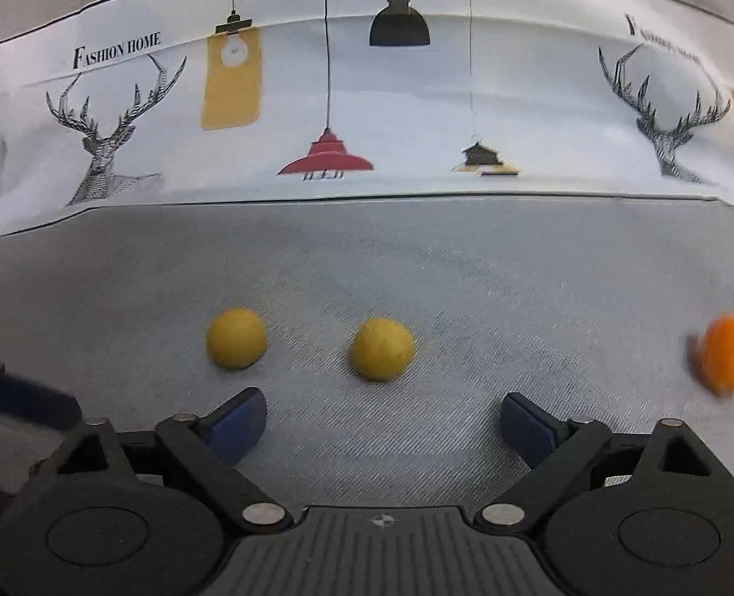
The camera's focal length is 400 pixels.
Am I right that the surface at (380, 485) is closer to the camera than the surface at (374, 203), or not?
yes
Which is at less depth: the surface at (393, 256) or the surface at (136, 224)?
the surface at (393, 256)
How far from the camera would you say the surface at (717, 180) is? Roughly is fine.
13 inches
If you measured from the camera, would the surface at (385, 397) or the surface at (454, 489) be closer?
the surface at (454, 489)
